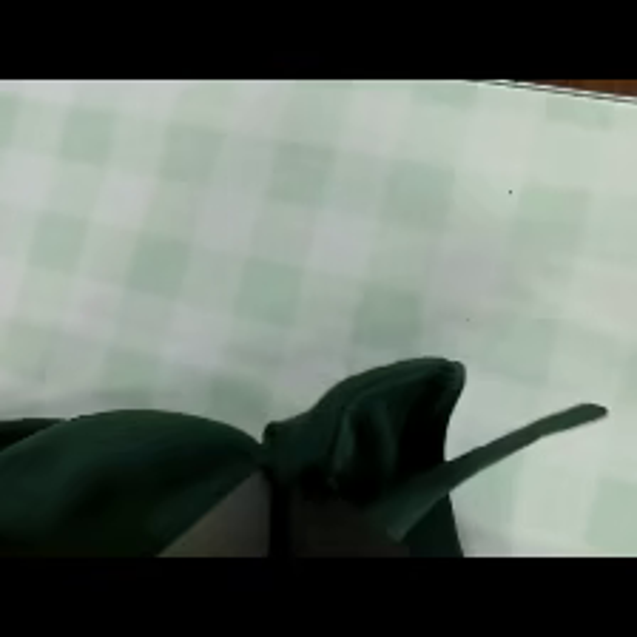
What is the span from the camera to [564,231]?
38.4cm

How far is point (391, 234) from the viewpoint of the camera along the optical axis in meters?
0.409

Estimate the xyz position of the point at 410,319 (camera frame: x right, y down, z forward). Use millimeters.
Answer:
(82, -22, 400)

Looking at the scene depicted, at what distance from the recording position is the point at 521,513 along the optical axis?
1.215 feet

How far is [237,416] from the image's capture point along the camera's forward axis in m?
0.419

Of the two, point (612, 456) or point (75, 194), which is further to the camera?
point (75, 194)

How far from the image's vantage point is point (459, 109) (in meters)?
0.408

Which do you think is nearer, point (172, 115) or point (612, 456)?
point (612, 456)

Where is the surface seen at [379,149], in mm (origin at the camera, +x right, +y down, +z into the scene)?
(66, -132, 417)

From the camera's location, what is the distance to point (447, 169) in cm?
40.5

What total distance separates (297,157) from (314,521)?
1.069 feet

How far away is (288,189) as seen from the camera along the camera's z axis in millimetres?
428

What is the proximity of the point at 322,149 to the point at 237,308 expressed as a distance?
11.8 centimetres

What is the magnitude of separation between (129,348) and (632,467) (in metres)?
0.314

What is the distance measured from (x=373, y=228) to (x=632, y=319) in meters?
0.158

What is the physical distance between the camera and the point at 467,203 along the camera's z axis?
1.311ft

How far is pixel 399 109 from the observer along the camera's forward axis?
417 mm

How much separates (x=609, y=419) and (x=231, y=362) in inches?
8.88

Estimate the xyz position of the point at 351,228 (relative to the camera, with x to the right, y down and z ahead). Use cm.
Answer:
(4.8, -8.1, 41.5)

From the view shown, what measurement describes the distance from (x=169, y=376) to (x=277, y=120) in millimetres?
186
